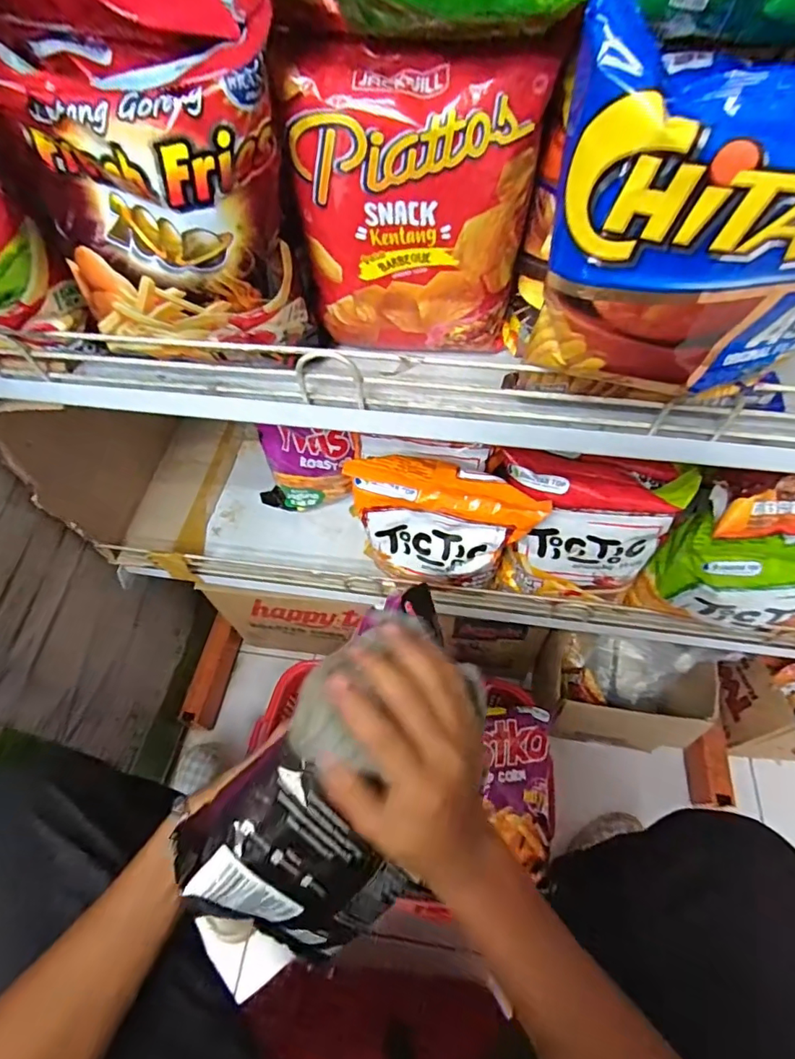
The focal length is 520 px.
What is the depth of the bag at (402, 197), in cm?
30.9
